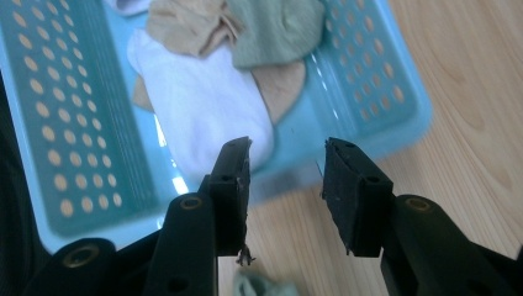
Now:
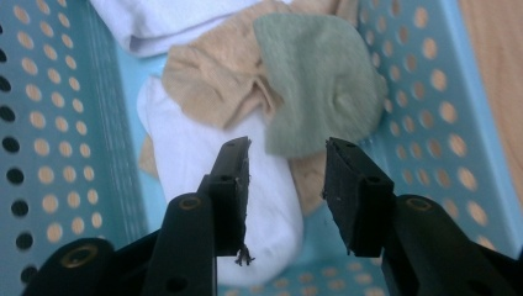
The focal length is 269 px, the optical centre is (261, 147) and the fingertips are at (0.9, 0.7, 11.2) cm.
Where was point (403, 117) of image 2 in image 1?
[340, 28]
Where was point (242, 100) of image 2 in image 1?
[212, 32]
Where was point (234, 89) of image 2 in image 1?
[205, 24]
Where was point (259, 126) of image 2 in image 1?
[228, 54]
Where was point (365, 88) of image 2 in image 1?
[304, 5]
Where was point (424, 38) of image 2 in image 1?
out of view
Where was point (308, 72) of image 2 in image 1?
[261, 2]
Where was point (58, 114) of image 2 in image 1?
[66, 68]
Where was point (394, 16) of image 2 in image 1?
out of view
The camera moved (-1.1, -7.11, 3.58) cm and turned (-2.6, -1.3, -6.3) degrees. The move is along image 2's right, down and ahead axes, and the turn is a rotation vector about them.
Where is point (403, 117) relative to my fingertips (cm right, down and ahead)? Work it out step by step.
Same point in image 1: (340, 28)
Lens distortion: small
Corrected for the turn = (340, 28) rotated by (2.6, 1.3, 6.3) degrees = (362, 22)
Shift in y = 22 - 117 = -95 px
Pixels from centre = 22 - 147 = -125 px
Depth = (focal length * move down - pixels from centre * move ahead) / shift = (269 * (-7.11) - (-125) * 3.58) / (-95) = (-1912.59 - (-447.5)) / (-95) = -1465.09 / (-95) = 15.4 cm
Right of the camera = (x - centre x) * depth / focal length = (403 - 261) * 15.4 / 269 = 8.1 cm
Down from the camera = (y - centre y) * depth / focal length = (117 - 147) * 15.4 / 269 = -1.7 cm
From the fingertips = (right, down, depth) - fingertips = (8.1, -1.7, 15.4) - (0.9, 0.7, 11.2) = (7.2, -2.4, 4.2) cm
If I closed now, would that point be between the fingertips? no
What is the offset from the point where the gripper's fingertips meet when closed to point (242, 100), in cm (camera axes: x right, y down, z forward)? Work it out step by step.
Same point in image 1: (212, 32)
Lens distortion: small
Corrected for the turn = (212, 32) rotated by (2.6, 1.3, 6.3) degrees = (231, 13)
Shift in y = 13 - 100 = -87 px
Pixels from centre = 13 - 147 = -134 px
Depth = (focal length * move down - pixels from centre * move ahead) / shift = (269 * (-7.11) - (-134) * 3.58) / (-87) = (-1912.59 - (-479.72)) / (-87) = -1432.87 / (-87) = 16.5 cm
Right of the camera = (x - centre x) * depth / focal length = (242 - 261) * 16.5 / 269 = -1.2 cm
Down from the camera = (y - centre y) * depth / focal length = (100 - 147) * 16.5 / 269 = -2.9 cm
From the fingertips = (right, down, depth) - fingertips = (-1.2, -2.9, 16.5) - (0.9, 0.7, 11.2) = (-2.1, -3.6, 5.3) cm
If I closed now, would that point be between the fingertips? no
